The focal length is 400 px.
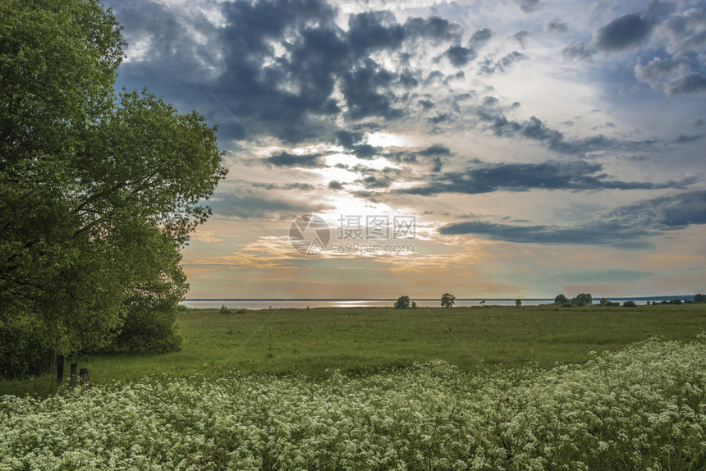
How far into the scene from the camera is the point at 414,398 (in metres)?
14.3

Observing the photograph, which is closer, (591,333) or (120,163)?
(120,163)

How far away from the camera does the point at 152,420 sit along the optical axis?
12.0 meters

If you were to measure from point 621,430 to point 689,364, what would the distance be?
7.19 m

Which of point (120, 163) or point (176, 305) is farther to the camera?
point (176, 305)

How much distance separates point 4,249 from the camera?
51.9 feet

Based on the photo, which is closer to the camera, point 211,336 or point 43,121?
point 43,121

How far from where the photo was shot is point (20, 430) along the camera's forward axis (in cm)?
1074

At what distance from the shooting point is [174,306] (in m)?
37.0

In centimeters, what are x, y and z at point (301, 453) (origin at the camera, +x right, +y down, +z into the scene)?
(-109, 464, 855)

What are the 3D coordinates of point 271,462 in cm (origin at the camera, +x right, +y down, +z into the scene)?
(-208, 578, 1023)

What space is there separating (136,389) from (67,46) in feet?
45.1

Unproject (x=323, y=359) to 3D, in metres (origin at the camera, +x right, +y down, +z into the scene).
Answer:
(-2.16, 8.96, 28.94)

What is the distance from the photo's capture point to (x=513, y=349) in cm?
3288

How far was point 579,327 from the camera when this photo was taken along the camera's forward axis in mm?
49750

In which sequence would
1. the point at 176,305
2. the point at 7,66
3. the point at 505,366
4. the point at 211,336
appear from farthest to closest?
the point at 211,336 → the point at 176,305 → the point at 505,366 → the point at 7,66

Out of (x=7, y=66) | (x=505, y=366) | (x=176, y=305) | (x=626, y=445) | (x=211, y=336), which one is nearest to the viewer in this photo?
(x=626, y=445)

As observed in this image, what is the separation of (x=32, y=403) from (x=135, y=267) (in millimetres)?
6928

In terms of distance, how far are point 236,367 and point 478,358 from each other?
1699 cm

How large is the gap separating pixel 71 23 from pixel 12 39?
5418mm

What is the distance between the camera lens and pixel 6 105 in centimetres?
1459

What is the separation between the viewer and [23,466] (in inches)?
364

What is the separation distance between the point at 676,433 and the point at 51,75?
2243 cm
